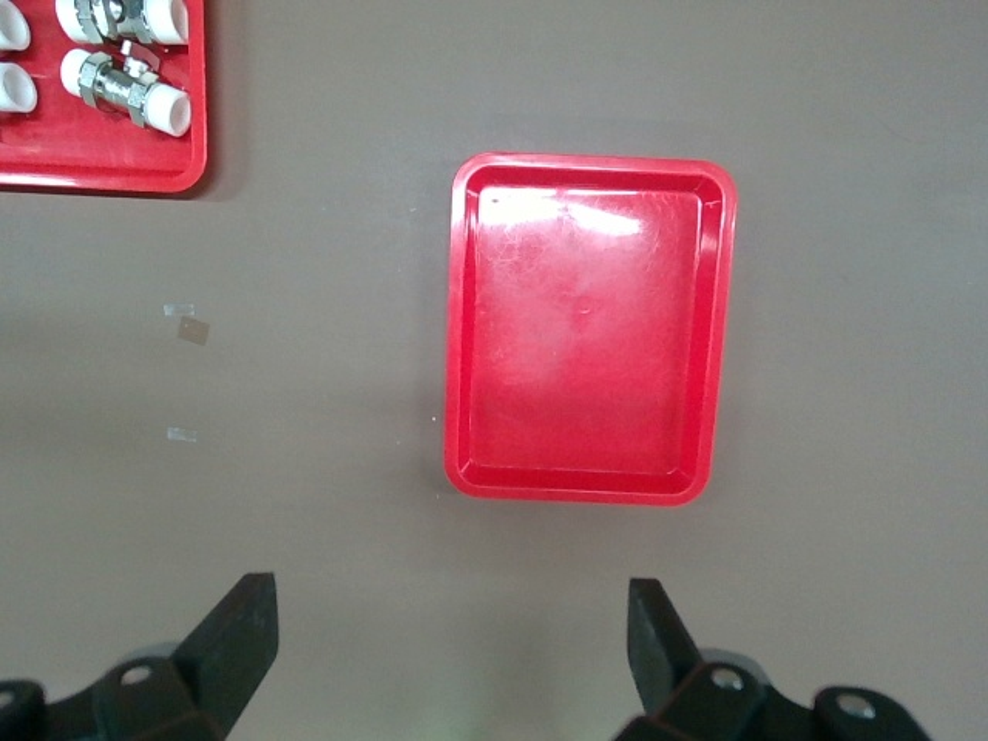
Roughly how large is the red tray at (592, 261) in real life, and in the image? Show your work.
True size: about 32.8 cm
Edge pixels: (582, 500), (596, 157)
Size in pixels = sqrt((596 - 582)^2 + (500 - 157)^2) = 343 px
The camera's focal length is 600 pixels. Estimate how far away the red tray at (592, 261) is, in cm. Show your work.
Distance = focal length * true size / size in pixels = 600 * 32.8 / 343 = 57.4 cm
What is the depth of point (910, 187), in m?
0.570
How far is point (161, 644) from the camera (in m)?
0.668
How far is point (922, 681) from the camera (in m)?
0.650
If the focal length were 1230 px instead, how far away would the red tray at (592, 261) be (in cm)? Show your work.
Distance = focal length * true size / size in pixels = 1230 * 32.8 / 343 = 117.6 cm
